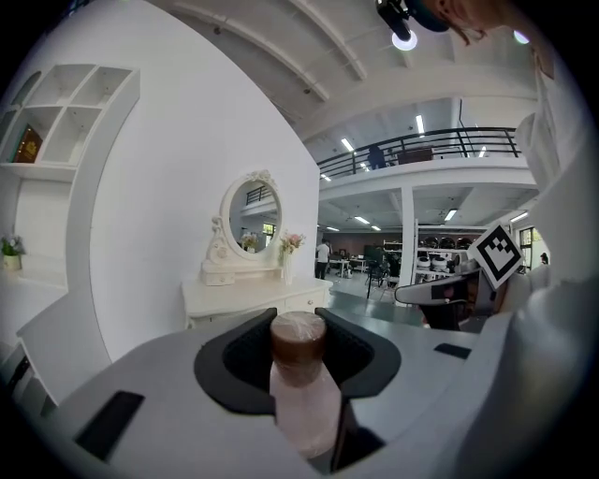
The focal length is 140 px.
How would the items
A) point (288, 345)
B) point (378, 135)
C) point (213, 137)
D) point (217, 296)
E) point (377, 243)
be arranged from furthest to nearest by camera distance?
point (377, 243) > point (378, 135) > point (213, 137) > point (217, 296) > point (288, 345)

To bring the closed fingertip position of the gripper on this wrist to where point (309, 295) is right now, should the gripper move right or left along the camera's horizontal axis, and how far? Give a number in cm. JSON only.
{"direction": "right", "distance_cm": 6.6}

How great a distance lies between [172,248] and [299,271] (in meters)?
1.080

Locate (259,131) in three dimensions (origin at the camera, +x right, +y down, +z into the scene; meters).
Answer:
(-0.329, -0.936, 1.020)

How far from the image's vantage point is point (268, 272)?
106.9 centimetres

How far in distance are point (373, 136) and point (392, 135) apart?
0.653 m

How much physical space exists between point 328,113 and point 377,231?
4759 millimetres

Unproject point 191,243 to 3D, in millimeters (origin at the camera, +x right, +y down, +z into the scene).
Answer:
(-631, 23, 723)

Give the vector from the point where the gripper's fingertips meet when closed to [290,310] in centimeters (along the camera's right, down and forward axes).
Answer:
(-5.1, 35.9, 66.5)

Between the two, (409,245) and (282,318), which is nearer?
(282,318)

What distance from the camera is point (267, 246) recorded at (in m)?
1.145

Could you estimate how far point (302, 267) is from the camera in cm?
145.1

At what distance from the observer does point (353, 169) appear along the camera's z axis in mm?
3344

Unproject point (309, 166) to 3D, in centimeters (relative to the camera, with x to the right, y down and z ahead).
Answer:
(13.2, -85.1, 153.5)

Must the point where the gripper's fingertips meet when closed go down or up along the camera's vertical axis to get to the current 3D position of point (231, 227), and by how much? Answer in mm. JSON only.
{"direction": "up", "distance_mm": 136}

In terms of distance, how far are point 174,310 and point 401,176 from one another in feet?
12.354

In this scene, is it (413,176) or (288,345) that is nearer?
(288,345)

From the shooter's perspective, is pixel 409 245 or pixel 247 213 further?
pixel 409 245

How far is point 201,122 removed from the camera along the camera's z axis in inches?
26.82

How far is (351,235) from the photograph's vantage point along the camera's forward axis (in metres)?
5.706

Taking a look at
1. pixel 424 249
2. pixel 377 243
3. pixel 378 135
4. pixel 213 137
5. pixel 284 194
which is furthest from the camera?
pixel 377 243

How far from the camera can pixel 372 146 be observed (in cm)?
313.9

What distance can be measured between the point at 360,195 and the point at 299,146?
8.121 feet

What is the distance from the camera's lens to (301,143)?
1.444 metres

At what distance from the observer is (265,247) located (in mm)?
1133

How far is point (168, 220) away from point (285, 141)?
123.8 centimetres

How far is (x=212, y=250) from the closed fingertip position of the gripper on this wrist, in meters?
0.875
